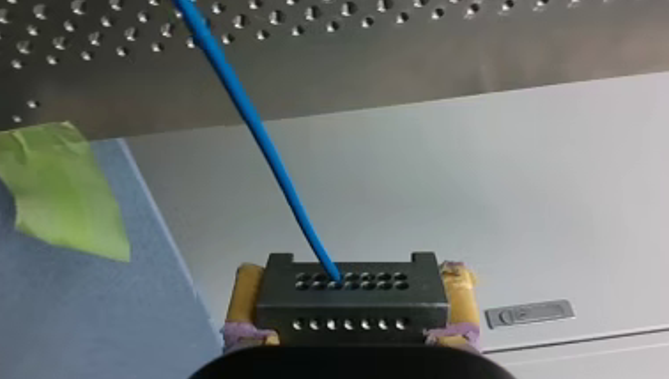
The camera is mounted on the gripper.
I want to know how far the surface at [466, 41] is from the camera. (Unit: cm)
Approximately 32.1 centimeters.
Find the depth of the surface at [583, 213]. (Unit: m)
About 0.582 meters.
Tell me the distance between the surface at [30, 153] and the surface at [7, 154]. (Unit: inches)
Roughly 0.6 inches.
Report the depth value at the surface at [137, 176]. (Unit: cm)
41.6 centimeters, roughly.
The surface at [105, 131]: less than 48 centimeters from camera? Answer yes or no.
Yes.
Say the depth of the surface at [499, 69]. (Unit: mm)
Somewhere near 340 millimeters.
